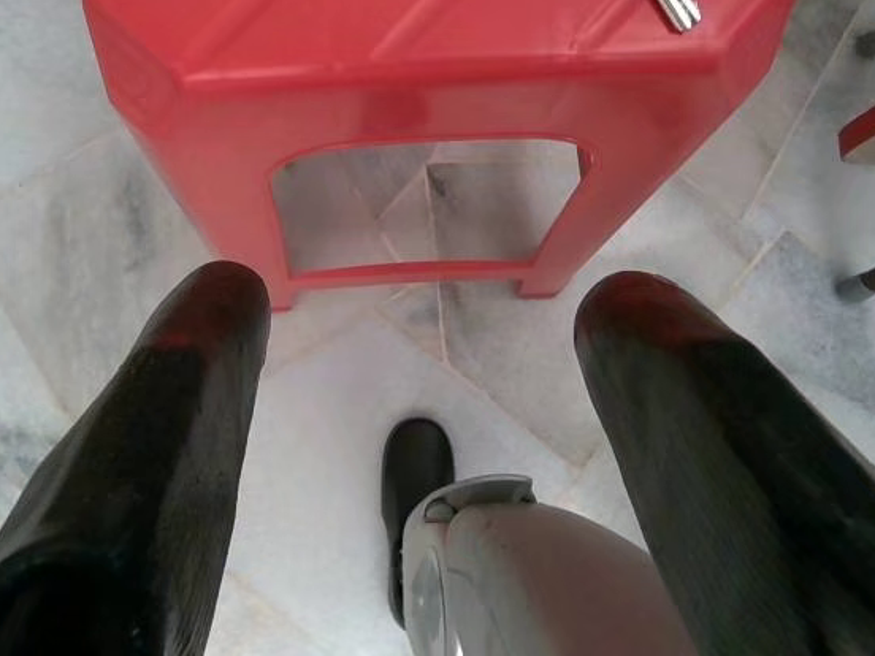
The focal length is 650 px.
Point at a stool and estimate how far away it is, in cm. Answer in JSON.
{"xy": [281, 29], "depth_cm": 22.1}
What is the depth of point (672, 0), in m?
0.22
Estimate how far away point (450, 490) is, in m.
0.34
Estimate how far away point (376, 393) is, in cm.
64.7
